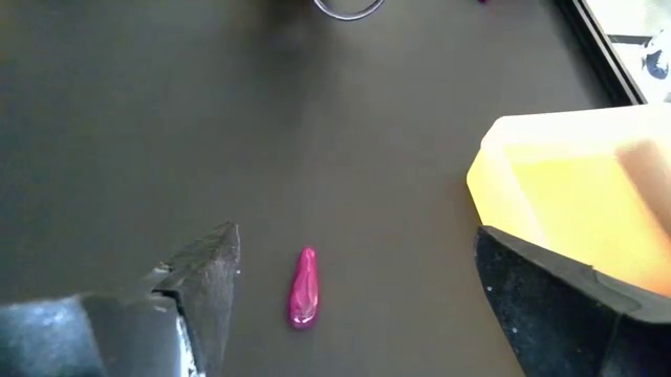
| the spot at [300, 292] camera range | 0.228 m |
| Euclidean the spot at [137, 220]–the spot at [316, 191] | 0.137 m |
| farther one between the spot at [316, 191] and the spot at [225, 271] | the spot at [316, 191] |
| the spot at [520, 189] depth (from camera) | 0.237 m |
